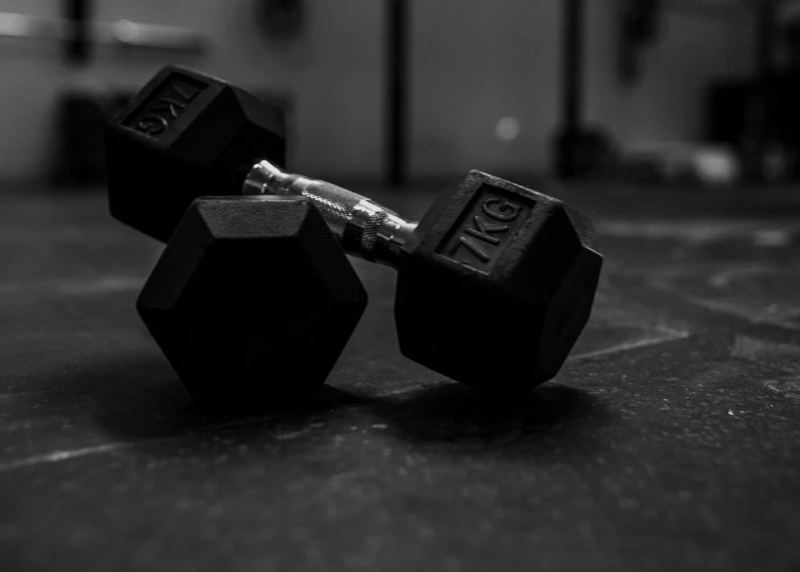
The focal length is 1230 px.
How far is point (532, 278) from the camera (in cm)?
55.6
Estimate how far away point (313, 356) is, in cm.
58.2
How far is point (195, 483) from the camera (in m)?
0.492
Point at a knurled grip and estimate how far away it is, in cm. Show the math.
Pixel: (340, 212)
Opposite edges: (251, 170), (401, 244)
Apparent size = √((401 - 251)² + (244 - 170)²) = 167 px
Real size ≈ 8.7 cm
Distance = focal length · real size / apparent size = 1230 · 8.7 / 167 = 64.1 cm
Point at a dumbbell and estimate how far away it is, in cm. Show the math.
Pixel: (444, 262)
Opposite edges: (114, 118), (584, 321)
Apparent size = √((584 - 114)² + (321 - 118)²) = 512 px
Real size ≈ 24.4 cm
Distance = focal length · real size / apparent size = 1230 · 24.4 / 512 = 58.6 cm
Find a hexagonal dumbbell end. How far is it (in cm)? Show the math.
Pixel: (251, 299)
Opposite edges: (160, 345), (342, 252)
Apparent size = √((342 - 160)² + (345 - 252)²) = 204 px
Real size ≈ 9.5 cm
Distance = focal length · real size / apparent size = 1230 · 9.5 / 204 = 57.3 cm
